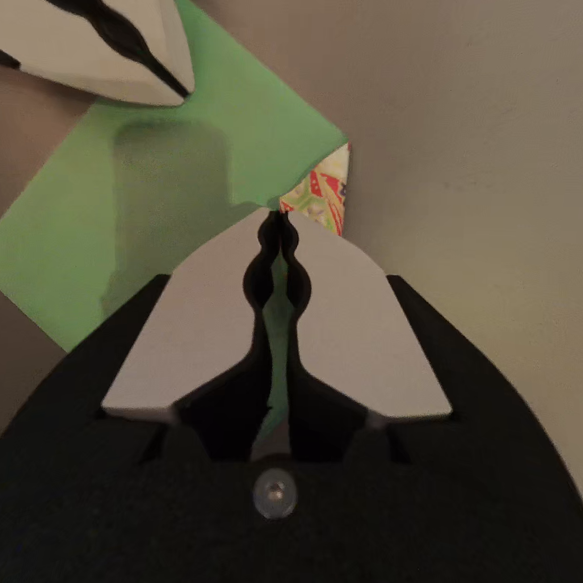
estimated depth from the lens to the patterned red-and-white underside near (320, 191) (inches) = 5.5
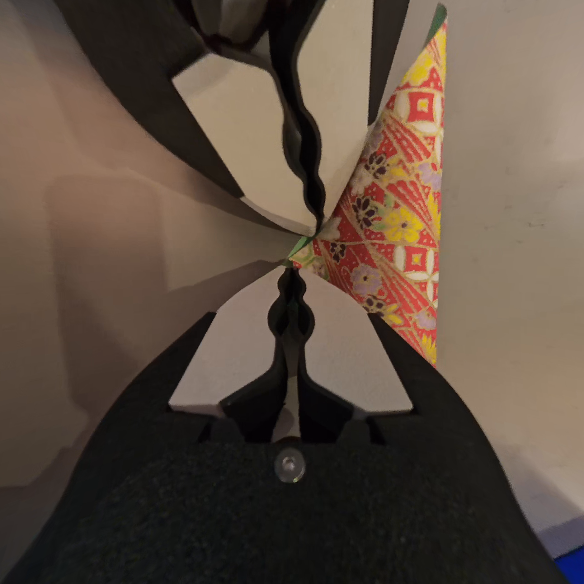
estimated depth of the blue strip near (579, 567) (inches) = 7.5
